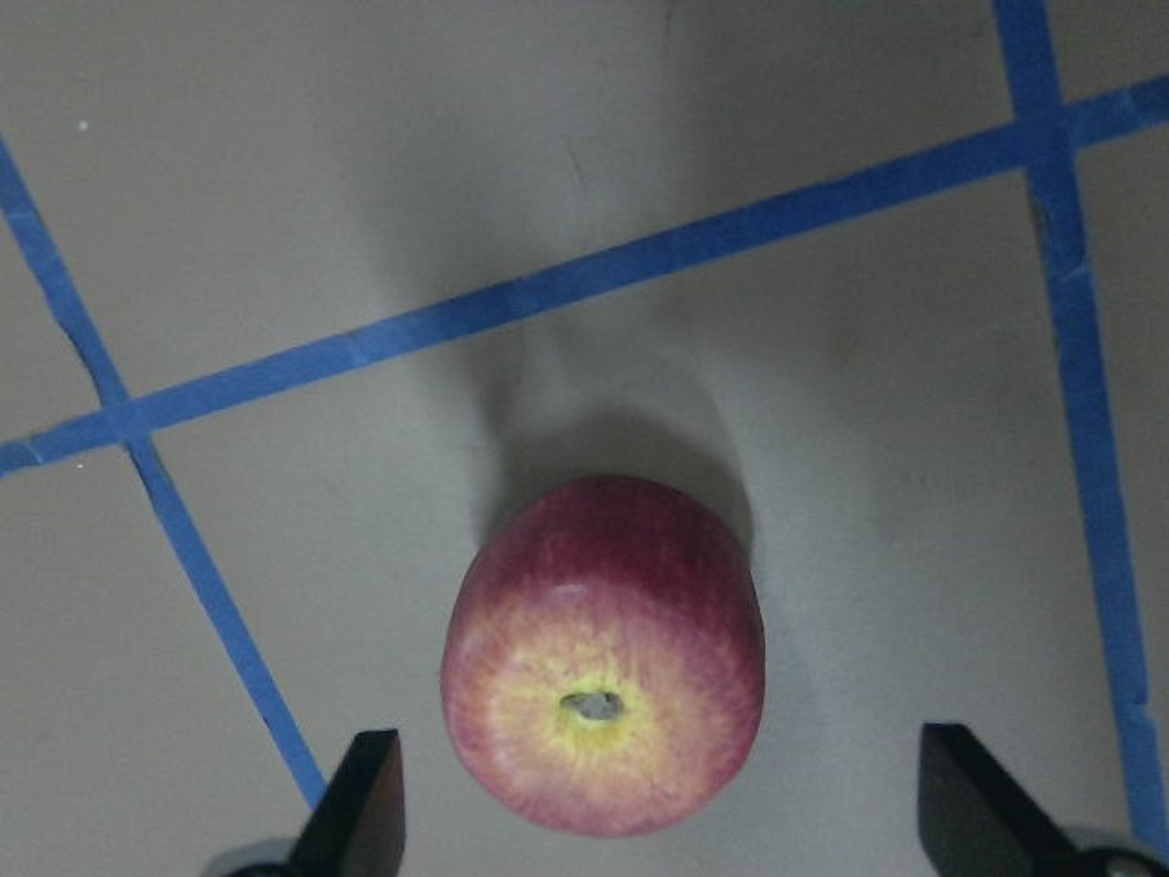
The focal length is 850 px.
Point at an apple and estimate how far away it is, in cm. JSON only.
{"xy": [603, 658], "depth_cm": 17.2}
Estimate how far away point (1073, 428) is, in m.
0.201
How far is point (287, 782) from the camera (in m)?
0.261
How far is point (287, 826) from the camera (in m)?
0.267
